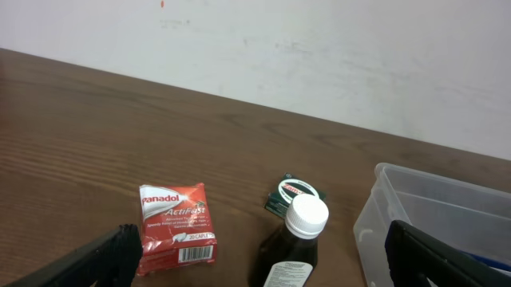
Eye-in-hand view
* **the white cap at (307, 210) grip opening:** 2.9 centimeters
* **the container at (458, 210) depth from viewpoint:** 32.2 centimeters
* **distance from camera to the small green box at (291, 186):** 34.8 centimeters
* **the white cap at (307, 210) depth (from camera):** 19.5 centimeters
